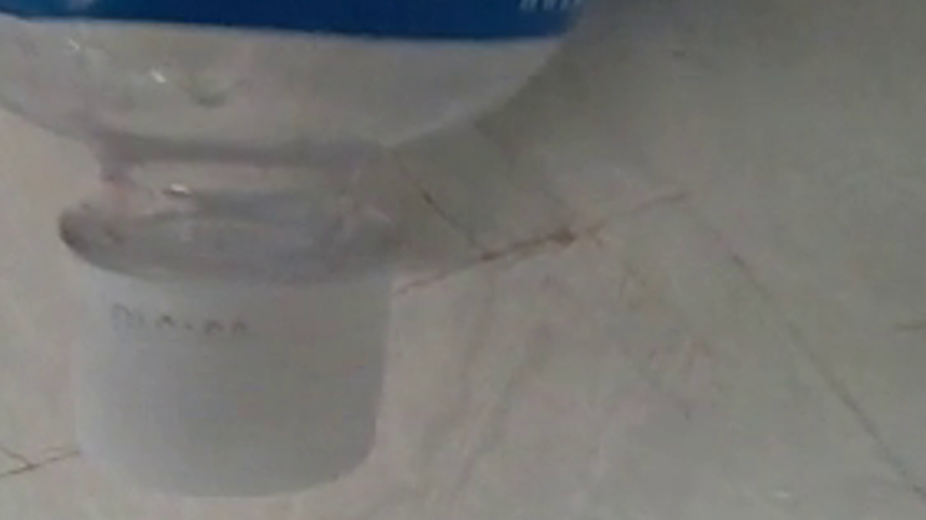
The camera is separated from the white cap by 113 millimeters.
The maximum extent of the white cap is roughly 28 millimeters.
